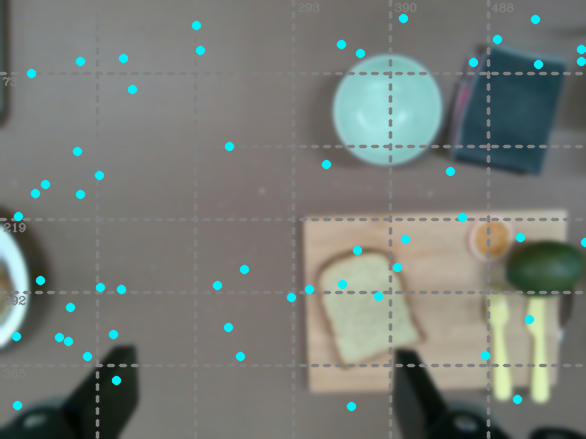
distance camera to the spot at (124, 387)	5.6 in.
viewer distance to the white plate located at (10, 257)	21.7 in.
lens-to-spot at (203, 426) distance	24.3 in.
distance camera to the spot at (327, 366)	22.9 in.
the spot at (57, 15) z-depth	20.6 in.
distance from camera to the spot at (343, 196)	21.7 in.
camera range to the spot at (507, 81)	19.8 in.
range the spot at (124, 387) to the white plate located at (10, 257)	20.0 in.
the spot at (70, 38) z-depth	20.7 in.
